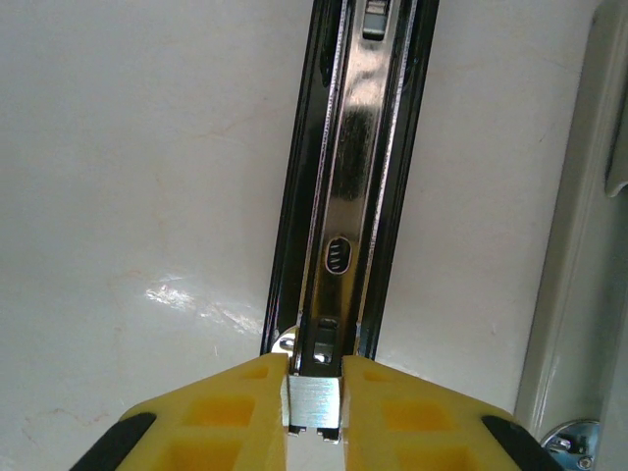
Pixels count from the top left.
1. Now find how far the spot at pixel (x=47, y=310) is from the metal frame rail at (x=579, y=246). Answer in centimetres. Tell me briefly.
Around 17.4 centimeters.
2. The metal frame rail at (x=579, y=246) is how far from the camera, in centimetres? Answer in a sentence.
It's 10.8 centimeters away.
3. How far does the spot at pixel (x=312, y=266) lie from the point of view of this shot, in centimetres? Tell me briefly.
Close to 9.3 centimeters.
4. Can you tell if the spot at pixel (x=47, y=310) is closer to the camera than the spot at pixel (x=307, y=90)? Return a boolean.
false
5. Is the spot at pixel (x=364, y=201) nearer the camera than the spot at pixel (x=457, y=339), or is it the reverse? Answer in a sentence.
I'd say the spot at pixel (x=364, y=201).
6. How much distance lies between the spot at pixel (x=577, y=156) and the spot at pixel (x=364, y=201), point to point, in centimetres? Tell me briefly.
roughly 6.5 centimeters
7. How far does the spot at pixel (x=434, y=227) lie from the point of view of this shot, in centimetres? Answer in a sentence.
I'd say 11.8 centimeters.
